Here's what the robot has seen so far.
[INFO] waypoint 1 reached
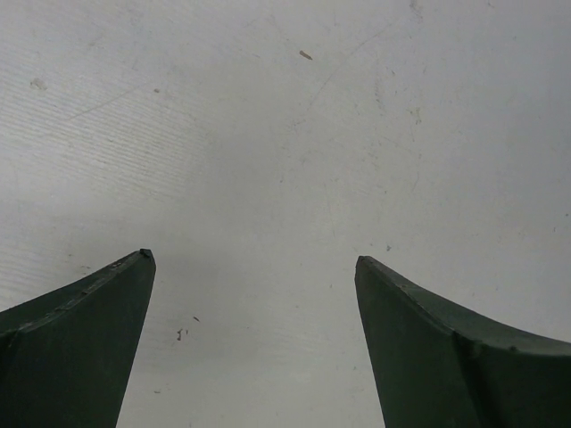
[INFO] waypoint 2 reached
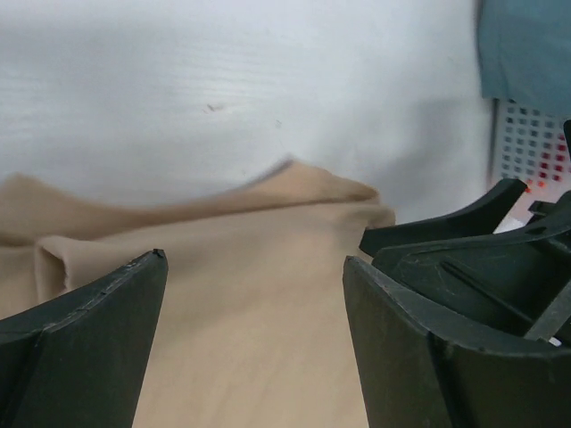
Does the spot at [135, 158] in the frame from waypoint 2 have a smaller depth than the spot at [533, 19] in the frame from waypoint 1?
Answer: yes
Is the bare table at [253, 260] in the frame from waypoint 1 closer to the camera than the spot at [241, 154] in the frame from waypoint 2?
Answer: no
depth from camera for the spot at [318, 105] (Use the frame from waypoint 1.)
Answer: 32.5 cm
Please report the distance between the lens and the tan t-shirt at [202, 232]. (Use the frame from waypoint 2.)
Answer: 21.8 cm
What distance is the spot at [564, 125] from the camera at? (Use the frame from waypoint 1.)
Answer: 48.1 cm
